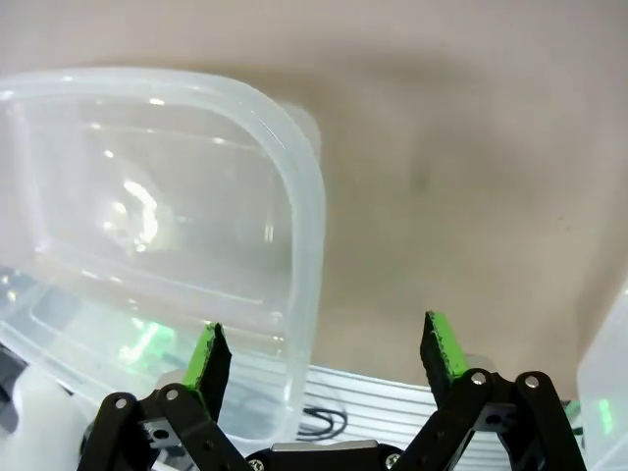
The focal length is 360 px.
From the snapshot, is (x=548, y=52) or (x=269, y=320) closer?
(x=548, y=52)

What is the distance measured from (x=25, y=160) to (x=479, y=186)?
1.187 feet

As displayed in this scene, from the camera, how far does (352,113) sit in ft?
0.563

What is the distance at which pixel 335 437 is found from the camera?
0.547 metres

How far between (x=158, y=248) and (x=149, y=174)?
58 millimetres

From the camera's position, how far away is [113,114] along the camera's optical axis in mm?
202

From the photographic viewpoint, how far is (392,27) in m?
0.147

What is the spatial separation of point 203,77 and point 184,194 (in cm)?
7.6

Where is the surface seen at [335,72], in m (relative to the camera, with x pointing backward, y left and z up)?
(-0.164, -0.010, 0.085)

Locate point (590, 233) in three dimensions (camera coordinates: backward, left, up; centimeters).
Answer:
(-16.5, -16.2, 0.6)

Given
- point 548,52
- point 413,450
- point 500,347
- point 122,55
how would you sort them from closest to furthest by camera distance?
1. point 413,450
2. point 548,52
3. point 122,55
4. point 500,347

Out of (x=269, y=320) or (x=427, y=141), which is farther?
(x=269, y=320)

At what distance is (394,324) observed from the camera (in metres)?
0.227

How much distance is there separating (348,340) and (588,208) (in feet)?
0.586

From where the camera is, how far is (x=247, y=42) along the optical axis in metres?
0.165

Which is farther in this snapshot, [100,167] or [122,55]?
[100,167]

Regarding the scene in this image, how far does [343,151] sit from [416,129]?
40 mm

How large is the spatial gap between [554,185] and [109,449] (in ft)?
0.726

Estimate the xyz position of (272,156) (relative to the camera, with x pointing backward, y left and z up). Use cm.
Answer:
(-19.2, 2.3, 4.8)

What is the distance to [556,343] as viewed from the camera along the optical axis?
0.672 feet

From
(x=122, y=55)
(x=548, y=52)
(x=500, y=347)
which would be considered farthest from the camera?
(x=500, y=347)

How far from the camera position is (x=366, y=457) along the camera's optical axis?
0.072 meters

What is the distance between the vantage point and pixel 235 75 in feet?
0.573
